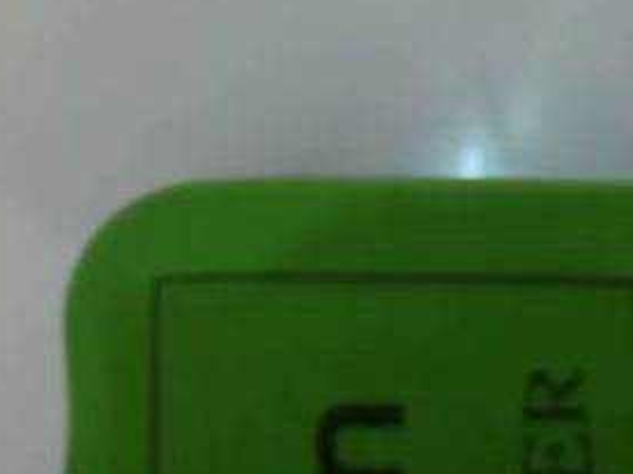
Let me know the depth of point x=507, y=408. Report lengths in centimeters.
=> 9.4 cm.
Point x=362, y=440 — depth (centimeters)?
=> The camera is 9.4 cm from point x=362, y=440.
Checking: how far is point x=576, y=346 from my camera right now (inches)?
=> It's about 3.7 in away.
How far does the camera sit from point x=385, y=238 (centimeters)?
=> It's roughly 9.5 cm from the lens.
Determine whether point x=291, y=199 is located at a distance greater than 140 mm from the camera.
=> No
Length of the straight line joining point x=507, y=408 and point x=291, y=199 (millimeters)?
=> About 20 mm apart.
